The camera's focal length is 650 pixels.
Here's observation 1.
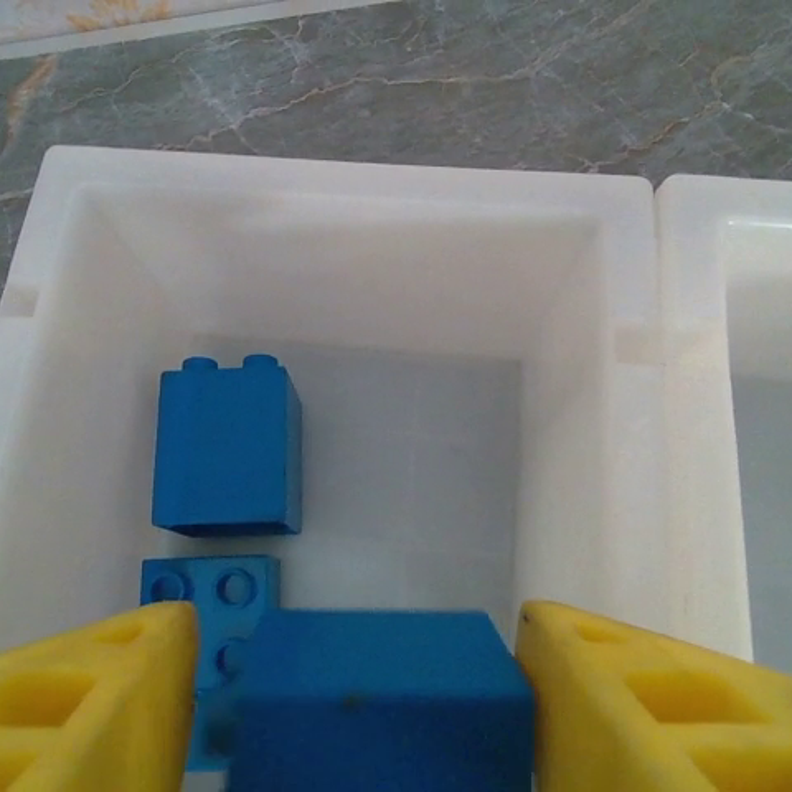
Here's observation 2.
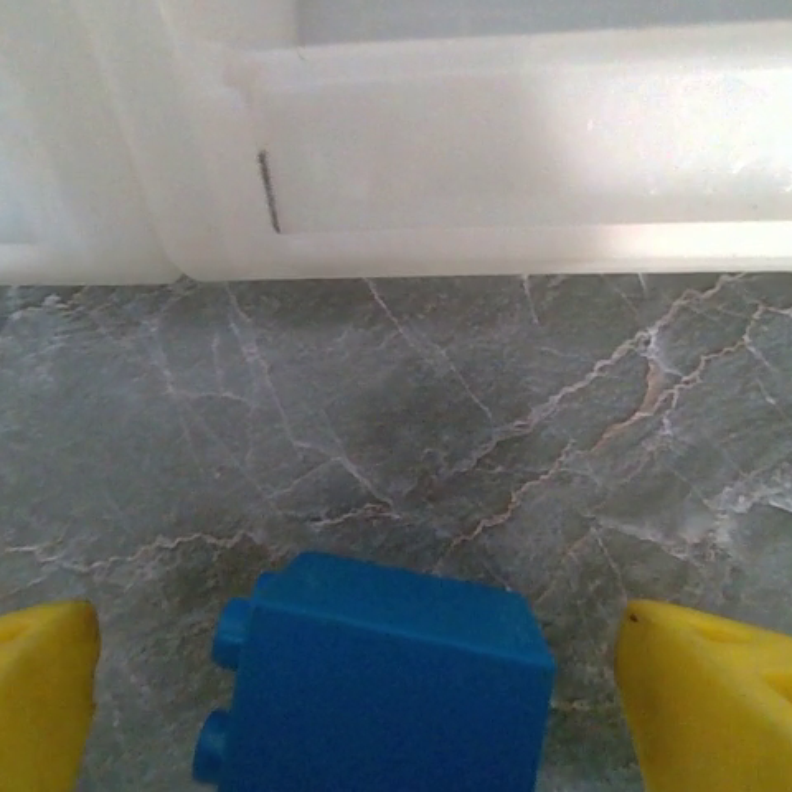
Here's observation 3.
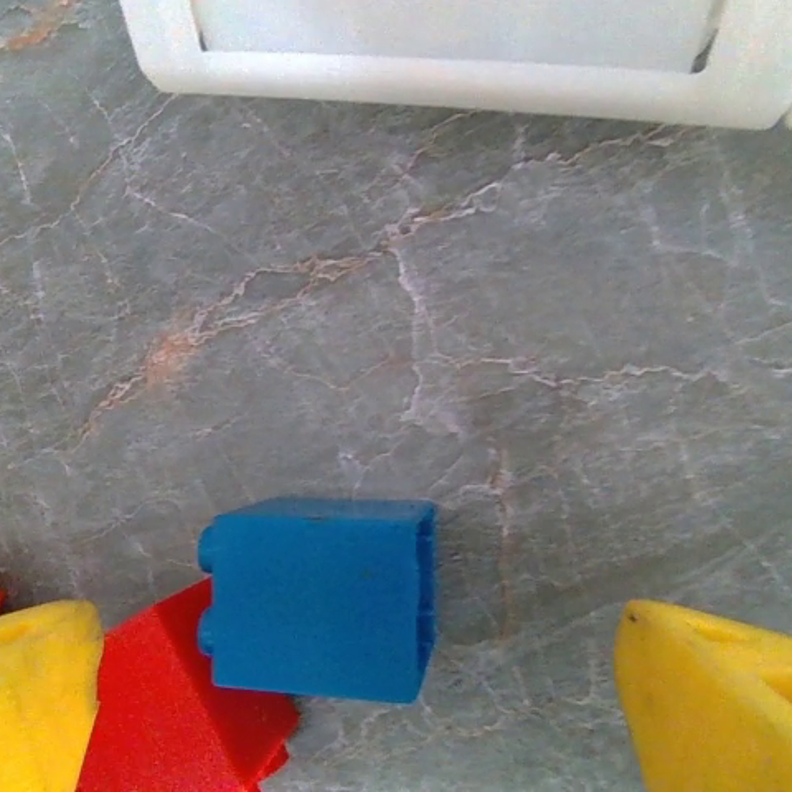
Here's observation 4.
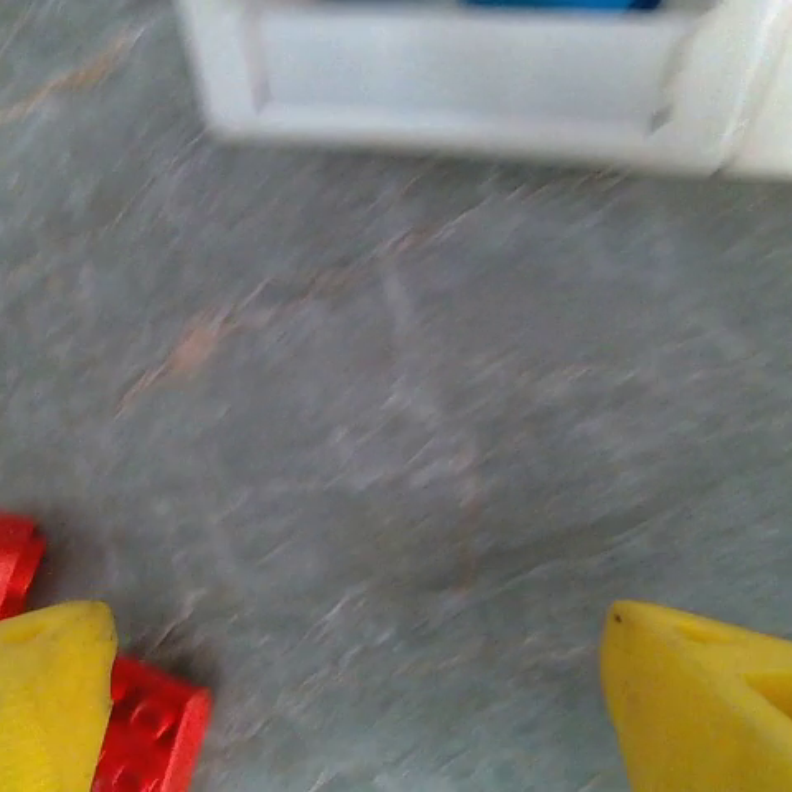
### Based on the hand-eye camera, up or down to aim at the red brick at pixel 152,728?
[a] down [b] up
a

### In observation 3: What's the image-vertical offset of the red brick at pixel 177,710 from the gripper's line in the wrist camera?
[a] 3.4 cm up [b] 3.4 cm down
b

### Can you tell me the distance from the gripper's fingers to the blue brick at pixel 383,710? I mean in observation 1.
1.5 cm.

